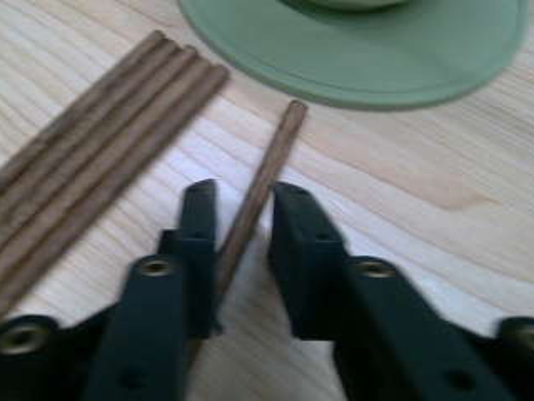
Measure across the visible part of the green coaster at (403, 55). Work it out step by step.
Physical size: about 11.8 cm
Edge pixels: (221, 55), (513, 55)
Size in pixels = 513 - 221 = 292 px
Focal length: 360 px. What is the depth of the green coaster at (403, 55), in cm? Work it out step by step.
Distance = focal length * physical size / size in pixels = 360 * 11.8 / 292 = 14.5 cm
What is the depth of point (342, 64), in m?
0.140
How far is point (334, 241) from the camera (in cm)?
7.1
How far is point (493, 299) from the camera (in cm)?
10.7
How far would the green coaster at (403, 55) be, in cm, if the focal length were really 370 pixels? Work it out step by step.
Distance = focal length * physical size / size in pixels = 370 * 11.8 / 292 = 15.0 cm
